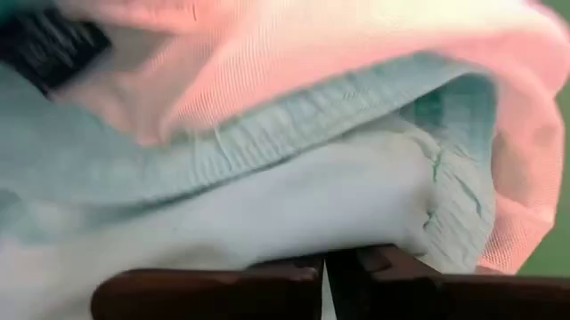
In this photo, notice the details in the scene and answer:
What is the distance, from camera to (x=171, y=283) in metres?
0.035

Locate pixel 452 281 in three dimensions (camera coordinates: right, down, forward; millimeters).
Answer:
(20, 14, 34)

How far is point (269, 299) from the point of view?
1.39 inches

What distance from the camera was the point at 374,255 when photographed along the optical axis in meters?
0.065

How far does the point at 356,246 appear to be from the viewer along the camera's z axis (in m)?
0.071

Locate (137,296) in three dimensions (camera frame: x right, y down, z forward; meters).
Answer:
(-0.019, 0.017, 0.036)

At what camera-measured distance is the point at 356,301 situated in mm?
65

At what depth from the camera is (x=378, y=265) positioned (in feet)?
0.197

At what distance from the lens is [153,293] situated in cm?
3.6

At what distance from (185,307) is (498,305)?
38 mm

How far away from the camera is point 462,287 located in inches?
1.33
